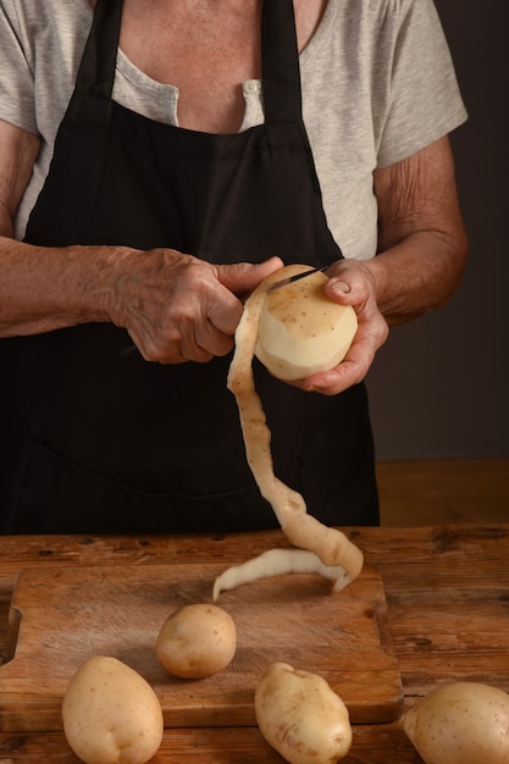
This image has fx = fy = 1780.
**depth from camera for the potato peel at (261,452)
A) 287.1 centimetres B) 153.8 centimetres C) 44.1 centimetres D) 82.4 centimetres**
B

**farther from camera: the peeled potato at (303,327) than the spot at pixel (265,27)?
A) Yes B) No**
B

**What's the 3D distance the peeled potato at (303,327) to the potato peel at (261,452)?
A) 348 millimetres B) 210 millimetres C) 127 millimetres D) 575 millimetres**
C

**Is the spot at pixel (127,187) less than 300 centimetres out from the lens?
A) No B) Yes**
B

